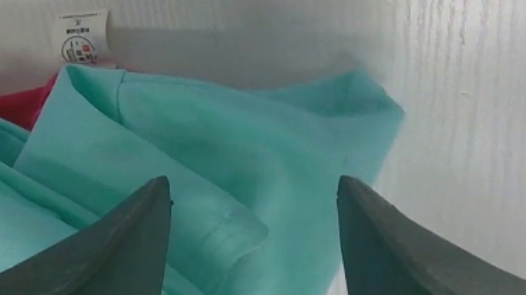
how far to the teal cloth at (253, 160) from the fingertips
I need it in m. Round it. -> 0.05 m
